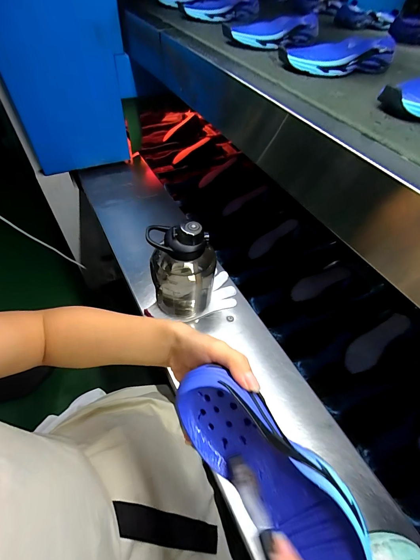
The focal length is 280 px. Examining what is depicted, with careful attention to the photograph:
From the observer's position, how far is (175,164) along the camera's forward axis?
1.154 metres

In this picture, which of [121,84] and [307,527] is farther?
[121,84]

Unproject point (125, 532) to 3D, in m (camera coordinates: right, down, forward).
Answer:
(-0.092, 0.278, 0.303)

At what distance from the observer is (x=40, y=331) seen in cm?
30.8

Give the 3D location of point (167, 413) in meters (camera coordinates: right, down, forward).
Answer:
(-0.082, 0.262, 0.539)

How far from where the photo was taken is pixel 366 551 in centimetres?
21.2

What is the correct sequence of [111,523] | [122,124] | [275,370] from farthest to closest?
[122,124] > [275,370] > [111,523]

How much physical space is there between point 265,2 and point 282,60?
837mm

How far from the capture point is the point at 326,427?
50.8 cm

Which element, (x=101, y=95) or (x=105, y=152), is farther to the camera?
(x=105, y=152)

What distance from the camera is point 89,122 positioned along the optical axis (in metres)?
1.004

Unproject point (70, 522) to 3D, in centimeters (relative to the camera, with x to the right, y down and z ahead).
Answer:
(-11.1, 19.2, 21.8)

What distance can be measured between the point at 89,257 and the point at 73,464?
1098 millimetres

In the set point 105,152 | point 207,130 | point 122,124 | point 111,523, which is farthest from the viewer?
point 207,130

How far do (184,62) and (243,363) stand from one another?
0.574 metres

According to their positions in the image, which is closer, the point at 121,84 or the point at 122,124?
the point at 121,84

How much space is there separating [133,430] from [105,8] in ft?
3.027

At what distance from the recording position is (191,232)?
0.488 metres

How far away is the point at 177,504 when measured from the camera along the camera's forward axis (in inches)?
14.39

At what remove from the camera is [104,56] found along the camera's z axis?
740 millimetres

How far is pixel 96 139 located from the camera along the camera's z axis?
1079 mm

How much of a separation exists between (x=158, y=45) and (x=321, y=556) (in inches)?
34.99

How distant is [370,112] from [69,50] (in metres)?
0.753
